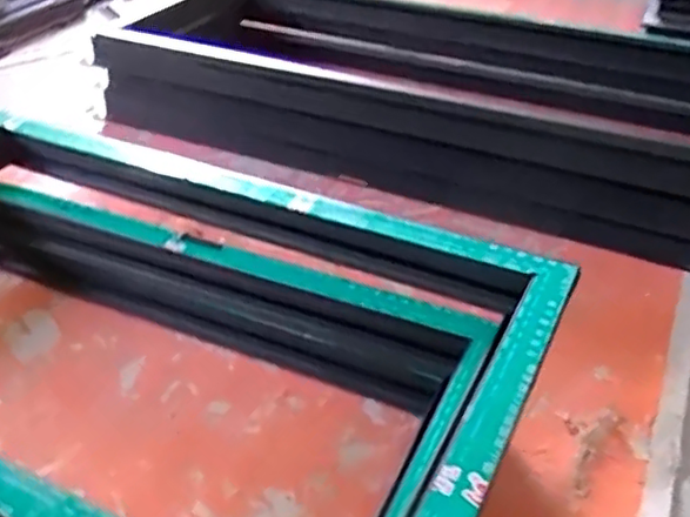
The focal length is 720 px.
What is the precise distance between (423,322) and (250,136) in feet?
2.59

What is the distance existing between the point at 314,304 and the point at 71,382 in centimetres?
35.5

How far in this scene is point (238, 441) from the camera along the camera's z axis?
0.92 m

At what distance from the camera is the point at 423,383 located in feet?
3.04

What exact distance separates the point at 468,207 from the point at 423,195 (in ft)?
0.30

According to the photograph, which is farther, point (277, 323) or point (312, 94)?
point (312, 94)

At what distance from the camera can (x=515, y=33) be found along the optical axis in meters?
1.68

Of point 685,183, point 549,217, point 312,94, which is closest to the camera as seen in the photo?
point 685,183

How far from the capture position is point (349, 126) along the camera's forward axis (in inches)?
58.23

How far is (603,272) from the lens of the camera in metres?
1.18

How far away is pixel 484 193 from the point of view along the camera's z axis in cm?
136.3

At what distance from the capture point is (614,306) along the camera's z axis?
1.11m

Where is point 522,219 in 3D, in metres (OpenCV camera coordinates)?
(0.327, -0.072, 1.340)

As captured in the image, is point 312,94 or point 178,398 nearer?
point 178,398

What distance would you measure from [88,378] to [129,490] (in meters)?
0.20

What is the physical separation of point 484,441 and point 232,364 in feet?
1.47

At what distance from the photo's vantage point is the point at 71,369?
1008mm

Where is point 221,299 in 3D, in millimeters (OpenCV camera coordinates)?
(-178, 59, 1040)

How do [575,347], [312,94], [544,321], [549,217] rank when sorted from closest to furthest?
[544,321] < [575,347] < [549,217] < [312,94]

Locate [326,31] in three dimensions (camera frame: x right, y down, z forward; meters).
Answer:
(-0.051, -0.611, 1.969)

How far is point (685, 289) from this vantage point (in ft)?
3.83

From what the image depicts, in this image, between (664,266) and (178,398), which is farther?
(664,266)

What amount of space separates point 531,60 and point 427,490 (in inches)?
51.98
